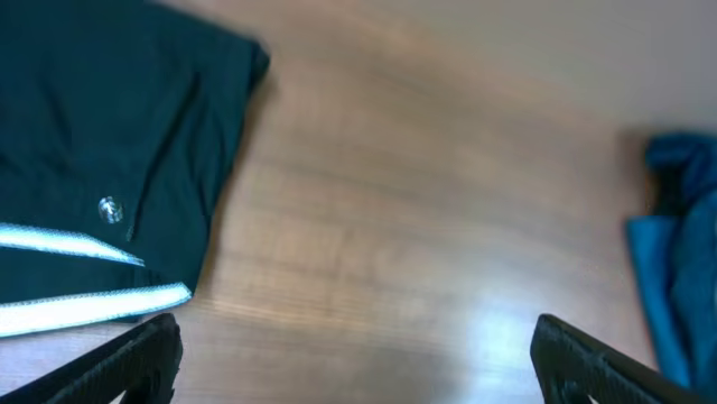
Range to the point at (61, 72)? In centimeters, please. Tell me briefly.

Looks like 26.7 cm.

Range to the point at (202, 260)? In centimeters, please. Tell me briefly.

Looks like 28.8 cm.

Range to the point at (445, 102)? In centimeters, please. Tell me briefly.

Looks like 47.0 cm.

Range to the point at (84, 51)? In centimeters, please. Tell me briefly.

Looks like 27.6 cm.

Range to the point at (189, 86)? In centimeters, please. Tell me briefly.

Looks like 30.1 cm.

